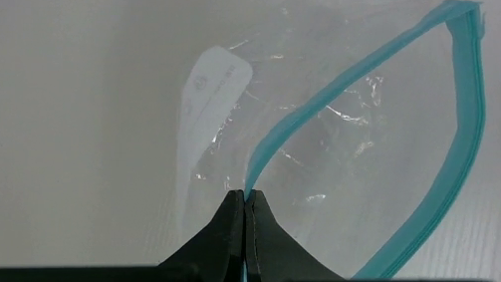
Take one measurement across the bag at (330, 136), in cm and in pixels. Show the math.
Physical size ≈ 23.0 cm
Edge pixels: (179, 132), (479, 141)
Size in pixels = √((479 - 179)² + (141 - 132)²) = 300 px
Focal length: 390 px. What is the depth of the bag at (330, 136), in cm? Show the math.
Depth = focal length · physical size / size in pixels = 390 · 23.0 / 300 = 29.9 cm
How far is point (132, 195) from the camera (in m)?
0.332
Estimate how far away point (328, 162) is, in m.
0.300
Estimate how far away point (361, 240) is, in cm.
29.3
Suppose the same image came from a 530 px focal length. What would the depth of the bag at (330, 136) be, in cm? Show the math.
Depth = focal length · physical size / size in pixels = 530 · 23.0 / 300 = 40.6 cm
